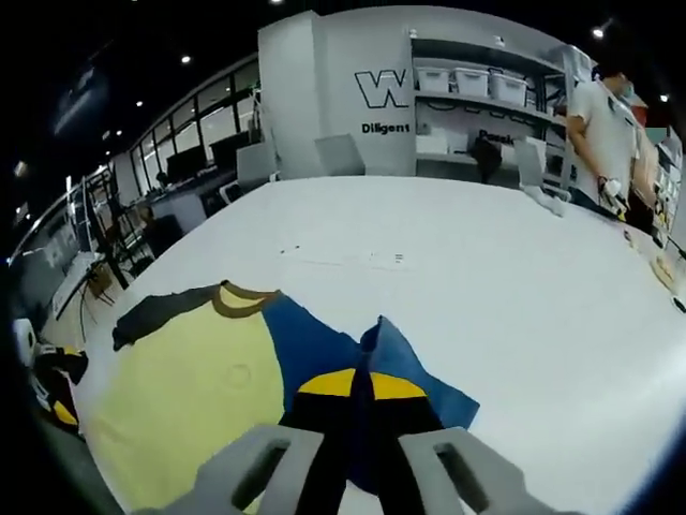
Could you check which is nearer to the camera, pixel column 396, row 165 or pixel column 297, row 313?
Pixel column 297, row 313, I think.
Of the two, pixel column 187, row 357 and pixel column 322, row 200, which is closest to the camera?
Looks like pixel column 187, row 357.
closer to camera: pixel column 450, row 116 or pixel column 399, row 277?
Pixel column 399, row 277 is closer.
